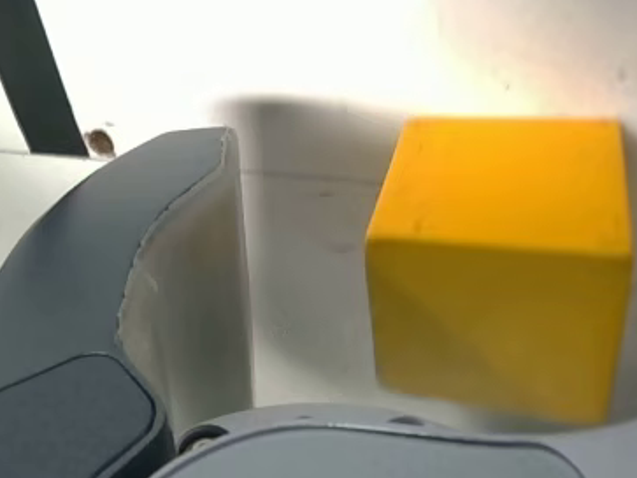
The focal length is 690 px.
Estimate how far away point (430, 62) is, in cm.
13.4
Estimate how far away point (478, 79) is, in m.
0.133
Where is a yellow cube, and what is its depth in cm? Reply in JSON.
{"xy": [502, 259], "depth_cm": 10.7}
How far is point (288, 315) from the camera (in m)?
0.192
